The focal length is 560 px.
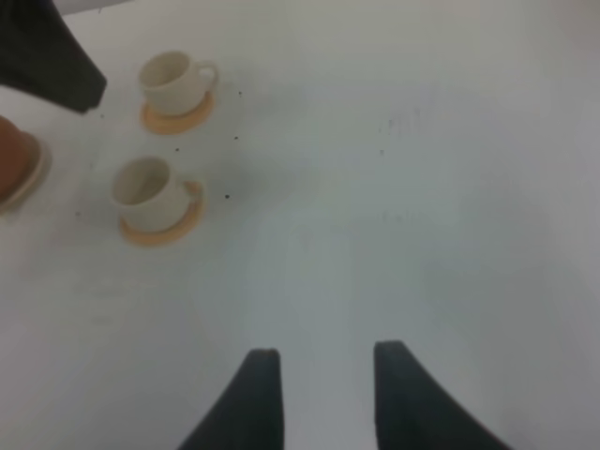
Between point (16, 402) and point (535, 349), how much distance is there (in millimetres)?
319

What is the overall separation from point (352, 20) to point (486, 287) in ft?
1.05

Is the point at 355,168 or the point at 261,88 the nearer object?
the point at 355,168

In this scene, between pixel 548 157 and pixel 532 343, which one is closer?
pixel 532 343

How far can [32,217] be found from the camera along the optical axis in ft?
1.57

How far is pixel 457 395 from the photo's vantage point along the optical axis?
30.5cm

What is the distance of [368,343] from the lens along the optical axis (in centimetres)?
33.4

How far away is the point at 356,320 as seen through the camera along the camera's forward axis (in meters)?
0.34

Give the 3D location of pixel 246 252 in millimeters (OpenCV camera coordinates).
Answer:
(-37, 17, 399)

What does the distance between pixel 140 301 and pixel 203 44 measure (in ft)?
1.00

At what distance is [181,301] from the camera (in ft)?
1.26

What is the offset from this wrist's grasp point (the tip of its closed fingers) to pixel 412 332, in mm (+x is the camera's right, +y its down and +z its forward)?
(63, 30, 212)

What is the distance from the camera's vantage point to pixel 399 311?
1.123 ft

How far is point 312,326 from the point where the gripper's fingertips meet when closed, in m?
0.23

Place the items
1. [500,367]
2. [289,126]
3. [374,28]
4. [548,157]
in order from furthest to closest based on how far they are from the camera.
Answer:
[374,28], [289,126], [548,157], [500,367]

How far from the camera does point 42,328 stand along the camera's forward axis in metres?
0.40

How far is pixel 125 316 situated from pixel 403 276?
191 mm

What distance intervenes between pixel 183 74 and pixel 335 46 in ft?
0.48

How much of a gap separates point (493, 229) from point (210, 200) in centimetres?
20.9

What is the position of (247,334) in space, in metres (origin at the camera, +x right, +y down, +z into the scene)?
(-0.032, 0.067, 0.357)

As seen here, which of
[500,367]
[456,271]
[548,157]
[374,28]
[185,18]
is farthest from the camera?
[185,18]

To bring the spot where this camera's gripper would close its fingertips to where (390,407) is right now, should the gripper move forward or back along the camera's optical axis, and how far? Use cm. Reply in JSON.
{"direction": "back", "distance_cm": 1.9}

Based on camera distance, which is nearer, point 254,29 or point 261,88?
point 261,88

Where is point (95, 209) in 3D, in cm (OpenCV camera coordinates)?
(-16.6, -1.6, 46.5)

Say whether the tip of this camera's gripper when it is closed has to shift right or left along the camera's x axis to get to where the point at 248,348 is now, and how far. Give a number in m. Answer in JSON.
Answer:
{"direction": "left", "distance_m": 0.035}

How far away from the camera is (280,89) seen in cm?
50.7

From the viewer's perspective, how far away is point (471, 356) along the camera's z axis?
12.41 inches
